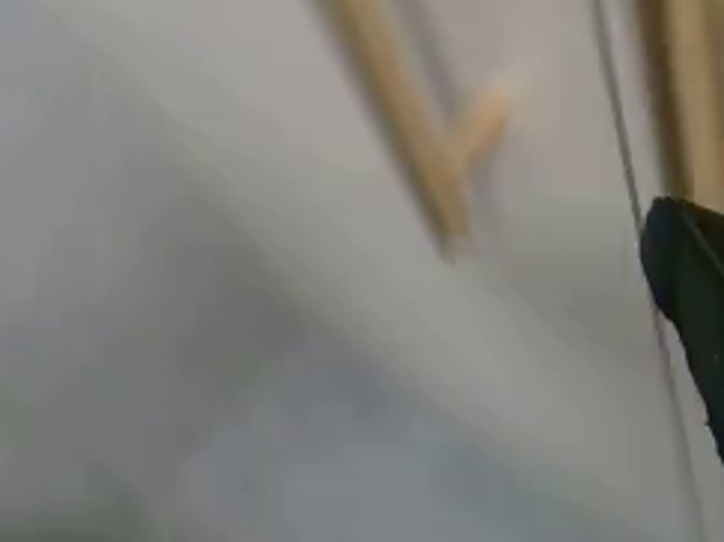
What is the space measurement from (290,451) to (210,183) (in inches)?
11.89

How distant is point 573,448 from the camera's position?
54.2 cm

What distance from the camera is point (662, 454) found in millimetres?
429

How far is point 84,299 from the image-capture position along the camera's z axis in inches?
28.38

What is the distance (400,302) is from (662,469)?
0.164 meters

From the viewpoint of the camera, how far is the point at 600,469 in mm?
535

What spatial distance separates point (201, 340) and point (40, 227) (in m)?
0.214

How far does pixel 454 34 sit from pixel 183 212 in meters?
0.524

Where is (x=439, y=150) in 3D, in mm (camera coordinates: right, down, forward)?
(19, -31, 255)

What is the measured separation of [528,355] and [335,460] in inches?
17.97

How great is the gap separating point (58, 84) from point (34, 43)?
1.39 inches

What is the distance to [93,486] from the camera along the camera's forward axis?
0.844 meters

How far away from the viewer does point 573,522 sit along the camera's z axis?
2.589ft

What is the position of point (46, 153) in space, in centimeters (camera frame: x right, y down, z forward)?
(-21.1, -7.9, 62.6)

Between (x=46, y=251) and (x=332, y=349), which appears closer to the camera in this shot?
(x=46, y=251)

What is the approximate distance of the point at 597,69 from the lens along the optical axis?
0.214 metres

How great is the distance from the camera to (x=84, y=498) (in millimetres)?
845

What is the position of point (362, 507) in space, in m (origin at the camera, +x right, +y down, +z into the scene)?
(-0.004, 0.201, 0.846)

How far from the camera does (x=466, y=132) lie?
10.38 inches
